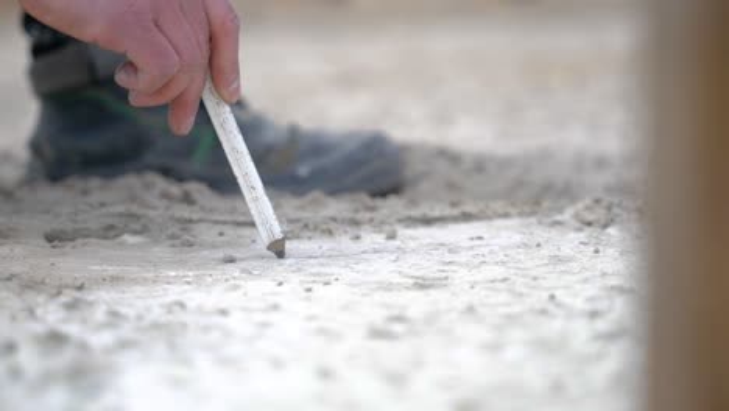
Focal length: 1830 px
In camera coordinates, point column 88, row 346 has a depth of 87.1 centimetres.
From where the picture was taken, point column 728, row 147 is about 75.2 centimetres away.
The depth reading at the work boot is 138.8 centimetres.
